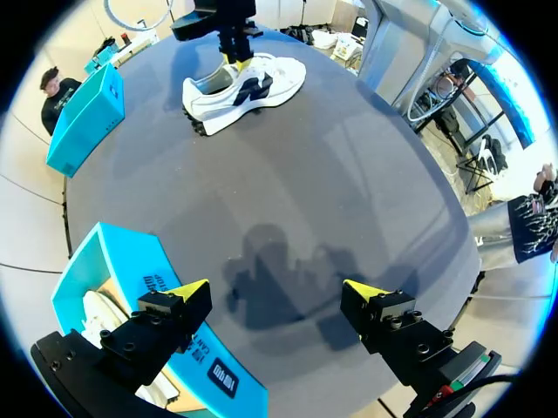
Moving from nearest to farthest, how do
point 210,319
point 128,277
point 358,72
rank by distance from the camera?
point 128,277, point 210,319, point 358,72

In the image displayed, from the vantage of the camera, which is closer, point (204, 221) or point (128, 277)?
point (128, 277)

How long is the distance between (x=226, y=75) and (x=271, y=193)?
26.4cm

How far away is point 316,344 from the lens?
0.254 m

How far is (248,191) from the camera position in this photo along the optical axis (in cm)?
31.0

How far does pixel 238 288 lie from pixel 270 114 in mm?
341

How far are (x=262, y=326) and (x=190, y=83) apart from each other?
16.91 inches

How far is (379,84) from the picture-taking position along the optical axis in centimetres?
56.5

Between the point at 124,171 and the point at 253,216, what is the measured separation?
0.338 metres

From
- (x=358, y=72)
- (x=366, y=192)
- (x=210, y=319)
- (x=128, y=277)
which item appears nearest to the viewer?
(x=128, y=277)

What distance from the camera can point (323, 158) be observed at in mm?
328

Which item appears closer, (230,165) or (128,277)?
(128,277)

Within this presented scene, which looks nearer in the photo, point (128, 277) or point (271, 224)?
point (128, 277)

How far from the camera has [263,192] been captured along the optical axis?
31.0cm

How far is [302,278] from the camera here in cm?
28.0

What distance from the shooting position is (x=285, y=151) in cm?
32.9

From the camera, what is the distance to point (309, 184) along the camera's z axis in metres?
0.315

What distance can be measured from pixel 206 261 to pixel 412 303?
0.287 meters

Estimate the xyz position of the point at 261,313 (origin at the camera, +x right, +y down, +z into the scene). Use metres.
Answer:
(-0.025, 0.160, 0.265)

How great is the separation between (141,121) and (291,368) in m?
0.660

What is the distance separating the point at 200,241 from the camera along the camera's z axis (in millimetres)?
288

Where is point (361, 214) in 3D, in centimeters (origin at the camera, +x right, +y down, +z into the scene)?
(15.0, 0.2, 30.6)

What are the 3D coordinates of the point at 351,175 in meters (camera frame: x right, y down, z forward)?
(0.140, -0.071, 0.322)
